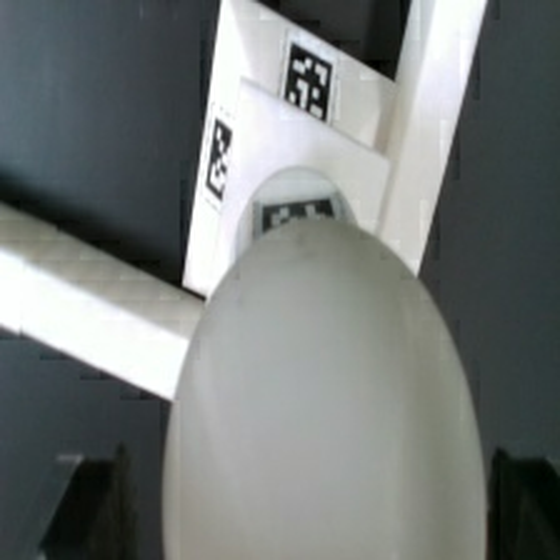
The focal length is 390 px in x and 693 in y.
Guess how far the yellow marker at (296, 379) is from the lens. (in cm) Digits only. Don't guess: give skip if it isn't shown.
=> skip
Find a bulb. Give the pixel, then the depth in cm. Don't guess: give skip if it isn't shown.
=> (313, 376), 6.1 centimeters
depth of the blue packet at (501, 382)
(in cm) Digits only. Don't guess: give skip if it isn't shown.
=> skip
